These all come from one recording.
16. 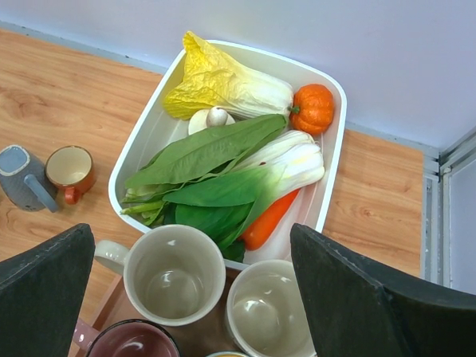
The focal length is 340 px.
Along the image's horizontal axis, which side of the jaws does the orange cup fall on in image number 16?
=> Left.
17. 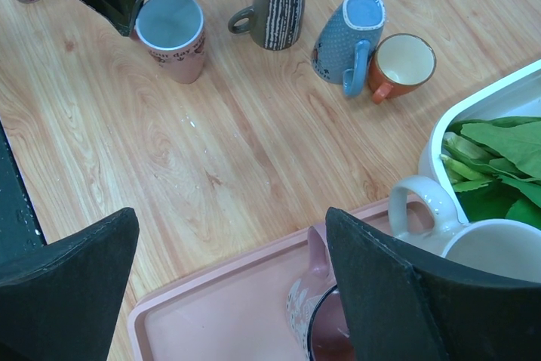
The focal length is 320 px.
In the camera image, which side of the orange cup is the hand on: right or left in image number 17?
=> Left.
